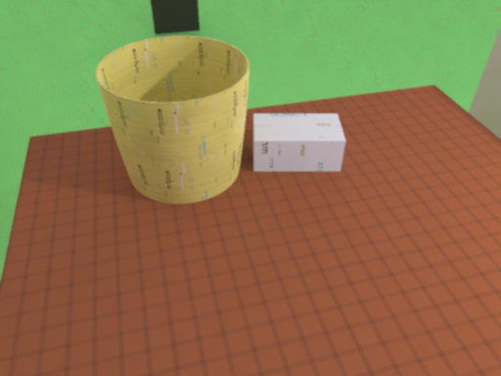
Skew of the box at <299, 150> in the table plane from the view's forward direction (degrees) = 89
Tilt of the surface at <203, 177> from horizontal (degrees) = 84
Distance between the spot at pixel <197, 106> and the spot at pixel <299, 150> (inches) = 8
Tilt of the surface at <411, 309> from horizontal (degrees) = 0
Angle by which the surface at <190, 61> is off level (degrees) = 87
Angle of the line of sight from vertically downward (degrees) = 49
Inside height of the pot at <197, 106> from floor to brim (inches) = 7
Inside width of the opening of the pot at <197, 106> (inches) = 8
